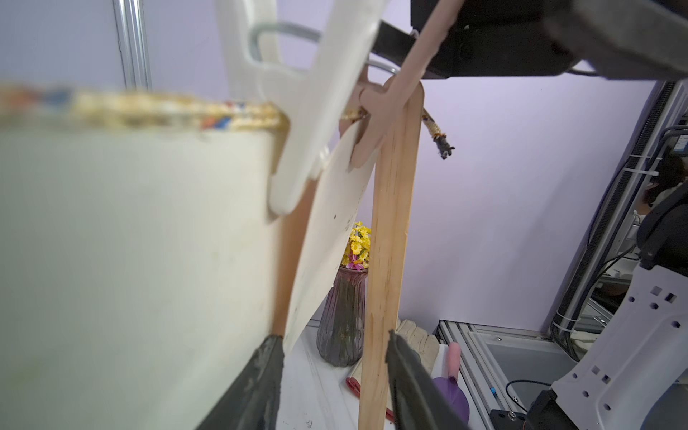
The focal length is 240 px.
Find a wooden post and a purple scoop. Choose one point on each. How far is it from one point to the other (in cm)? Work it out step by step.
Wooden post: at (395, 167), depth: about 16.6 cm
Purple scoop: at (452, 393), depth: about 43.9 cm
Offset across the image: about 37.8 cm
Depth offset = 43.9 - 16.6 = 27.3 cm
Total distance = sqrt(offset across the image^2 + depth offset^2) = sqrt(37.8^2 + 27.3^2) = 46.6 cm
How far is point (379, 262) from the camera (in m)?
0.19
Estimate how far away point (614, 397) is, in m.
0.27
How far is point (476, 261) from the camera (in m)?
0.59
